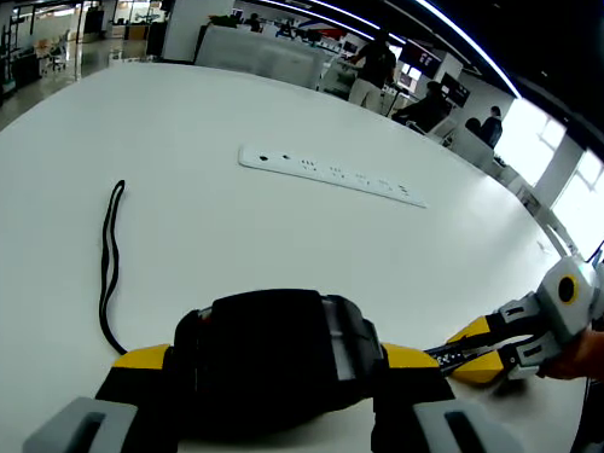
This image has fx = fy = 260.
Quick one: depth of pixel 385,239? 26.9 cm
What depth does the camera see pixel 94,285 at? 12.2 cm
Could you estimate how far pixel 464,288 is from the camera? 26.0 cm
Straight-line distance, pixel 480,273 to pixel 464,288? 7.5 cm
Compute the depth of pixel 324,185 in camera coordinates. 30.7 cm
